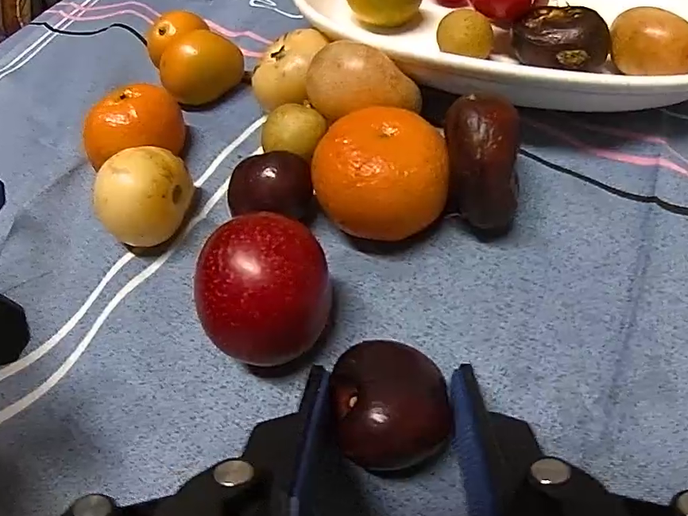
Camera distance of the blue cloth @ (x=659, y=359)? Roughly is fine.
5 inches.
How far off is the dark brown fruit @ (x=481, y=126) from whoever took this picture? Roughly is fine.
Somewhere near 5 inches.
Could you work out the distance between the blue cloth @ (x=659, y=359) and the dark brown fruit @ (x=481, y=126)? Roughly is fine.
Best guess: 3 inches.
